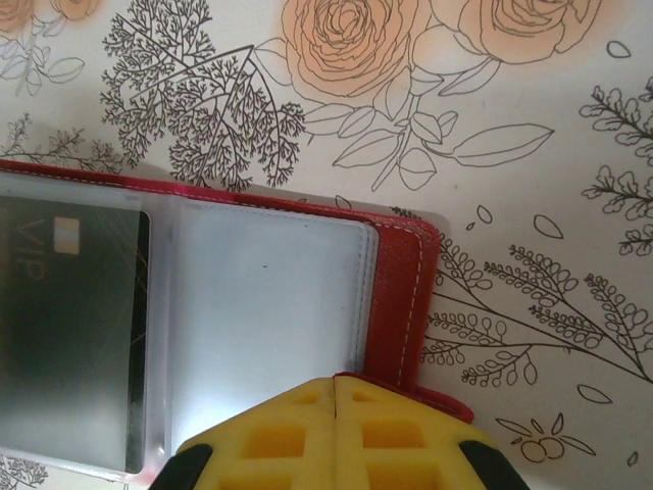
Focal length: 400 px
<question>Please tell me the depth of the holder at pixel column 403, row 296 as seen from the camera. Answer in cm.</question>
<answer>roughly 9.6 cm</answer>
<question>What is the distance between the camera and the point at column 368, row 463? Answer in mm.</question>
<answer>roughly 58 mm</answer>
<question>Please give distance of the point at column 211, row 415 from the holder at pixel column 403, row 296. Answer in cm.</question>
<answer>roughly 7.0 cm</answer>
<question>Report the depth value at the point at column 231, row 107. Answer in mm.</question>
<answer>roughly 116 mm</answer>
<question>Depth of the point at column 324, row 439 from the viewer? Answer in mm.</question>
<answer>roughly 64 mm</answer>
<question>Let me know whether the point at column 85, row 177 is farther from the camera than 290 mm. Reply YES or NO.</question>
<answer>NO</answer>
